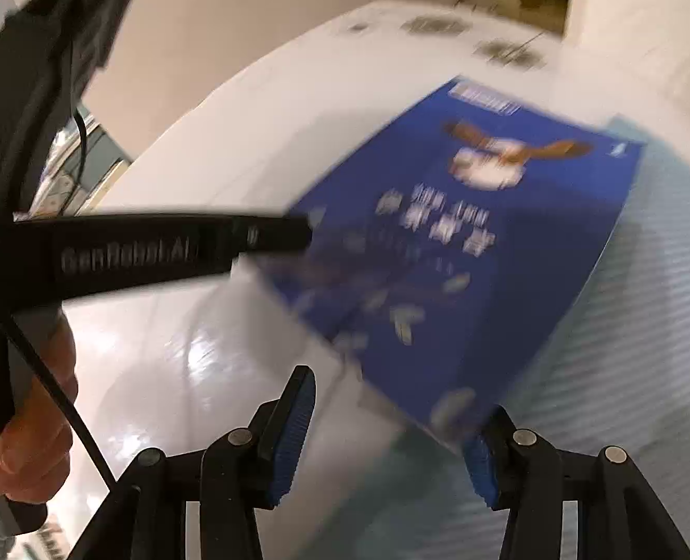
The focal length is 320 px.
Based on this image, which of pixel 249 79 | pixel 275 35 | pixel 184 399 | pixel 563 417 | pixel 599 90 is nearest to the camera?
pixel 563 417

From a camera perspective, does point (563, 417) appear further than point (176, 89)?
No

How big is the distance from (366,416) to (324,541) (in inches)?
2.61

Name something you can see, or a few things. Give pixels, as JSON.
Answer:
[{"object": "blue book", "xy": [467, 237]}]

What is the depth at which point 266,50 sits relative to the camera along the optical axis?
3.209ft

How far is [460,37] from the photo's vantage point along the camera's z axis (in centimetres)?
29.2

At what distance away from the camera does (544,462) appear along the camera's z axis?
0.058m

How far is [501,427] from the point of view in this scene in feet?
0.255

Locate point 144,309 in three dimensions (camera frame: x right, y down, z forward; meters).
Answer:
(-0.153, 0.020, 0.210)

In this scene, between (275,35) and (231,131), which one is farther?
(275,35)

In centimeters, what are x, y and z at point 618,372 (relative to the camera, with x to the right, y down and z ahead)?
(12.8, 4.3, 10.7)

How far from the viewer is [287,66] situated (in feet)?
1.115

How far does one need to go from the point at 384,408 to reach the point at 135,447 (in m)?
0.174

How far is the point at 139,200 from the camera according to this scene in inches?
11.42

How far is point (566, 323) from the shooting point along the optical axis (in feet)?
0.410

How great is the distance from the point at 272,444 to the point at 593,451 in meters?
0.134

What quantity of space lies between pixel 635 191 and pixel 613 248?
62 millimetres

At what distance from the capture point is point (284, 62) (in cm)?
34.8
